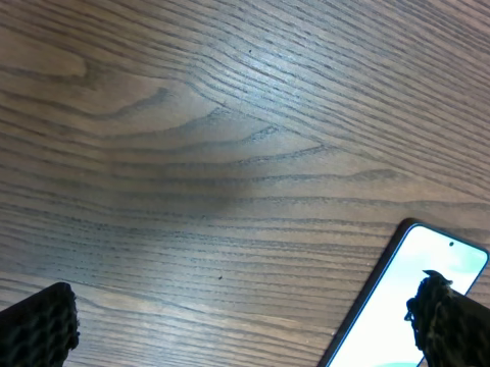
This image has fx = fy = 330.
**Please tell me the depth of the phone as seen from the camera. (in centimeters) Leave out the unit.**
24.1

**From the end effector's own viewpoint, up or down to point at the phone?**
down

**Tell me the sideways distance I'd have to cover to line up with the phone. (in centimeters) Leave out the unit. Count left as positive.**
-10.1

